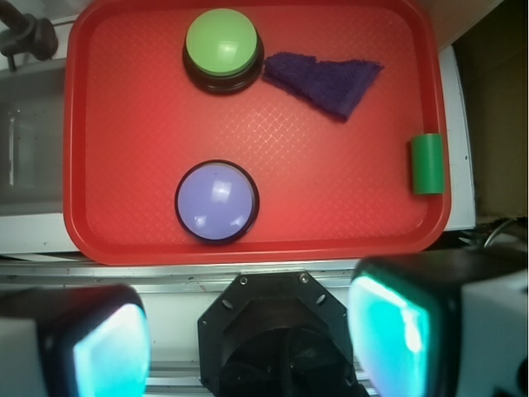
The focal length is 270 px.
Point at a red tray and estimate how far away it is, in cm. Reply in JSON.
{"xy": [331, 198], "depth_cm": 29.2}
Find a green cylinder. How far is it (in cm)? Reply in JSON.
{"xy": [427, 163], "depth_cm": 27.3}
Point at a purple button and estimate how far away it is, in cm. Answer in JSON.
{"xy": [216, 199], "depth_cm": 25.5}
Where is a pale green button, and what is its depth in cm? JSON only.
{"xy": [221, 42], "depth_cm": 26.1}
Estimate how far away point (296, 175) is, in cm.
29.2
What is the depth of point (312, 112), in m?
0.295
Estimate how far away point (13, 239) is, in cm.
28.4
